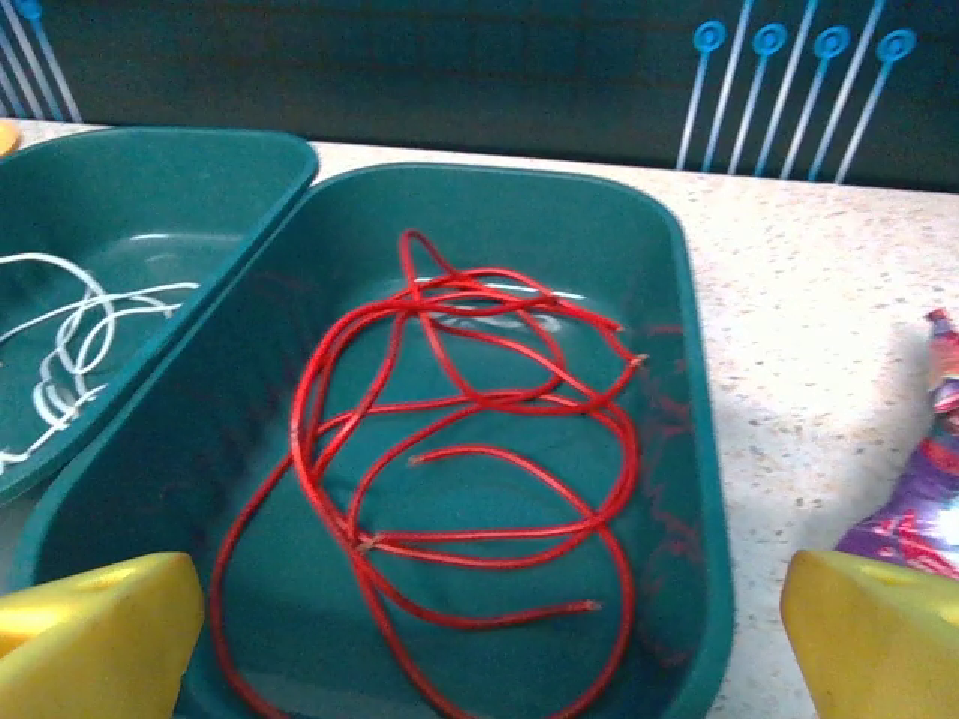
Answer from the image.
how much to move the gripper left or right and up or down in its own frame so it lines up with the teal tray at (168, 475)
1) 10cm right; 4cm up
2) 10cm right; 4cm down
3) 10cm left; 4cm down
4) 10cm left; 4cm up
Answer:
3
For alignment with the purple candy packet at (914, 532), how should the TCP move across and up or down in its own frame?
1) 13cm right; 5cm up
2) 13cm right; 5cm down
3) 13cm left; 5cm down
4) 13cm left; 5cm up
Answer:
2
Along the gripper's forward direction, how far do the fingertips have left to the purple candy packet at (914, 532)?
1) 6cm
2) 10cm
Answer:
1
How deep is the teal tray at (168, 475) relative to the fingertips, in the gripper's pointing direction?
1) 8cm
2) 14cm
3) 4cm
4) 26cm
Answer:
1
